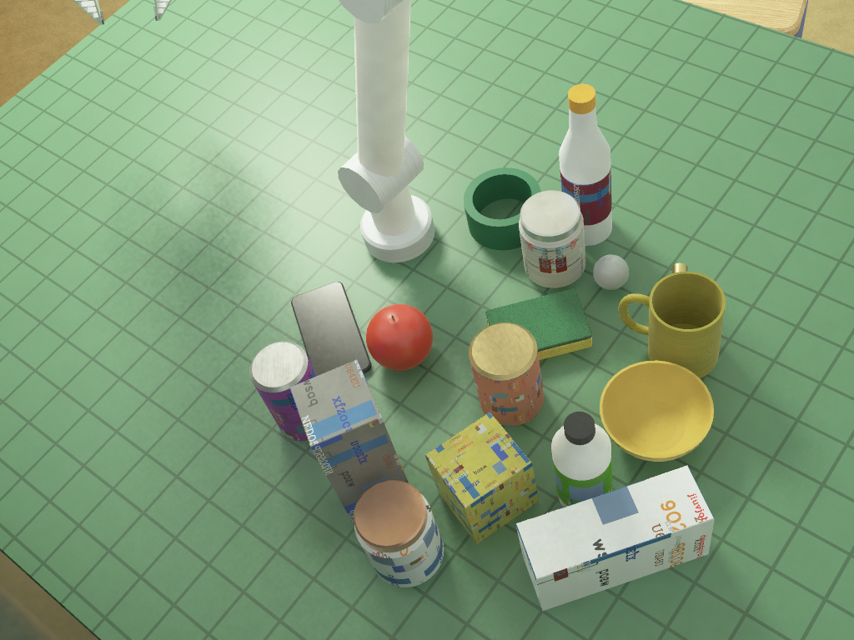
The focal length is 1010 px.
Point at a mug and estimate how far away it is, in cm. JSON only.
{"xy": [682, 311], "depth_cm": 116.5}
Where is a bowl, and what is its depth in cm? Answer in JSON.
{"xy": [656, 410], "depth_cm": 112.7}
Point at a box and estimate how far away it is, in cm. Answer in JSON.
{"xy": [483, 477], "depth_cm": 101.6}
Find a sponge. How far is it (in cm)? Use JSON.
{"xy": [549, 322], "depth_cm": 119.2}
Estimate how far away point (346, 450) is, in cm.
96.4
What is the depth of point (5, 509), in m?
1.197
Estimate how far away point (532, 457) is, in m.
1.123
